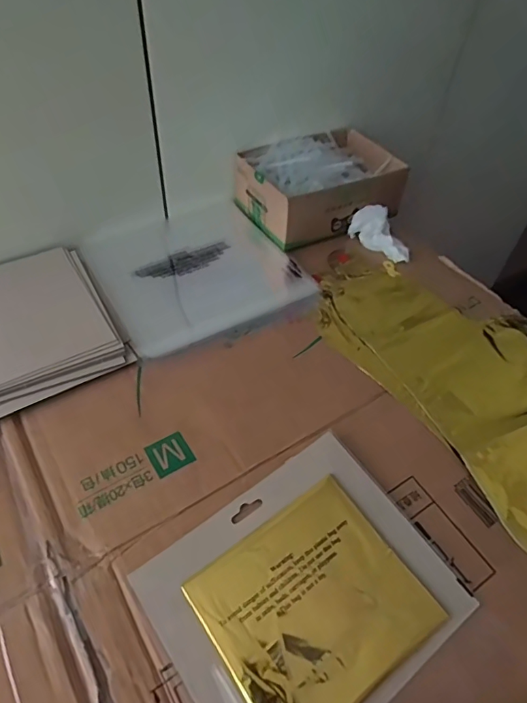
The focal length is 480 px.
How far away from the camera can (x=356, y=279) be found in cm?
55.9

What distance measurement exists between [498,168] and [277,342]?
31.41 inches

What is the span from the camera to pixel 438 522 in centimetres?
38.3

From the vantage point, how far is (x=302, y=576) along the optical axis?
1.124 feet

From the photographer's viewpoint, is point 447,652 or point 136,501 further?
point 136,501

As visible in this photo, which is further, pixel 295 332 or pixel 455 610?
pixel 295 332

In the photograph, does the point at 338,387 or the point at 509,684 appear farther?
the point at 338,387

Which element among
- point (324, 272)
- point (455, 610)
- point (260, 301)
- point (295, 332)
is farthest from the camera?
point (260, 301)

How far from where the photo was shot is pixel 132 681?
1.007ft

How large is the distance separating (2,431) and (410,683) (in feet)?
1.20

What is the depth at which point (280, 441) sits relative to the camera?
1.365 feet

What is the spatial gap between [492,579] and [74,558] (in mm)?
309

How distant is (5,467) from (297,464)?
24.0 cm

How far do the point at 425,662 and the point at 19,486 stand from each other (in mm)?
324

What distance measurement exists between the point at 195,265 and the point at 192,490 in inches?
11.02

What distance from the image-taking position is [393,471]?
0.40 m

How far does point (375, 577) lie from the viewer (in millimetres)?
346

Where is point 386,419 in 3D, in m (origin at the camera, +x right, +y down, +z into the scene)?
(0.112, 0.062, 0.440)

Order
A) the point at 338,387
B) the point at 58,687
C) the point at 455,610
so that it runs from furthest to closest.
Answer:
the point at 338,387
the point at 455,610
the point at 58,687

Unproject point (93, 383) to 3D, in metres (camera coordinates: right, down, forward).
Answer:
(-0.159, 0.030, 0.451)

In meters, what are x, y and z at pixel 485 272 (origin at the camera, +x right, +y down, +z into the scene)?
(0.564, -0.200, 1.221)

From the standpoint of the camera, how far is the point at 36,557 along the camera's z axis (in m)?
0.35

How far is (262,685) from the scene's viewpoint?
1.003 ft
